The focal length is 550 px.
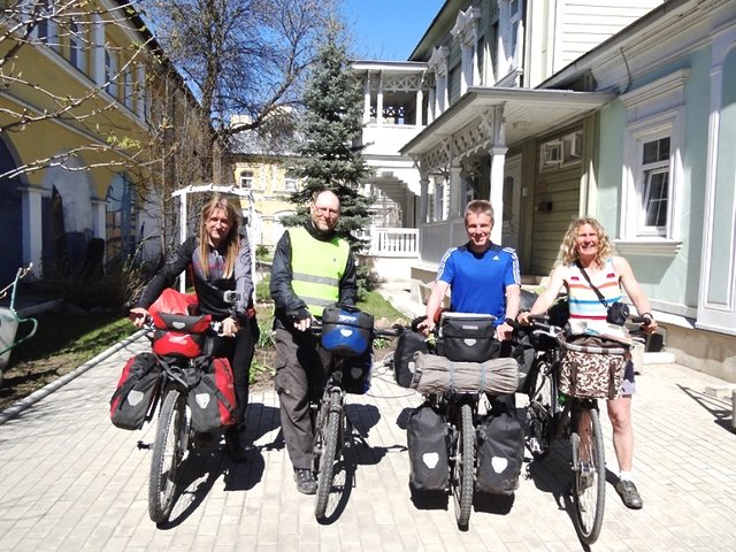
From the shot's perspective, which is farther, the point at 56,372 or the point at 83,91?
the point at 83,91

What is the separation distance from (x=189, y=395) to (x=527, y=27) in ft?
39.7

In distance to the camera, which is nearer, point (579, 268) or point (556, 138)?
point (579, 268)

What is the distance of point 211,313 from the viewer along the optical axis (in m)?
3.86

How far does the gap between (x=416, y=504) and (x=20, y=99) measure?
10.7 m

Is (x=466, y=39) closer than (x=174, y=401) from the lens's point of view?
No

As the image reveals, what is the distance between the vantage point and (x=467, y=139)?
11.9 metres

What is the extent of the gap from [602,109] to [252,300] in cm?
797

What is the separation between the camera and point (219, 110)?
19.6m

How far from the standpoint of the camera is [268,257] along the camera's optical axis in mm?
32531

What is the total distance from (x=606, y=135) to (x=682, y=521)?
24.6 ft

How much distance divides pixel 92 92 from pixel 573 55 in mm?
9417

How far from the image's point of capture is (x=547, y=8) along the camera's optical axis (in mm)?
11703

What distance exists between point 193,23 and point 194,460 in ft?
57.5

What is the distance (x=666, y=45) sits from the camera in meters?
7.77

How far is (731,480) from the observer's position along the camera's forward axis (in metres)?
3.96

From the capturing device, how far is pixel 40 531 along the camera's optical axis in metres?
3.13

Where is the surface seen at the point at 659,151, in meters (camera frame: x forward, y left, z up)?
(8.19, -4.34, 1.86)

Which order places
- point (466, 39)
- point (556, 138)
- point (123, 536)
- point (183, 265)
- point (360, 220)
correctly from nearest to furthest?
1. point (123, 536)
2. point (183, 265)
3. point (556, 138)
4. point (360, 220)
5. point (466, 39)

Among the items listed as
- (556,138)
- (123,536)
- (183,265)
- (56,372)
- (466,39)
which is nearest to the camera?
(123,536)

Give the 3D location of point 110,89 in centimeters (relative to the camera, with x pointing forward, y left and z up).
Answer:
(1812, 848, 616)

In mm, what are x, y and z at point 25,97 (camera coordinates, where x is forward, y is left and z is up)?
(11031, 6867, 3589)

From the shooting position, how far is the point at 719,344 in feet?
21.7
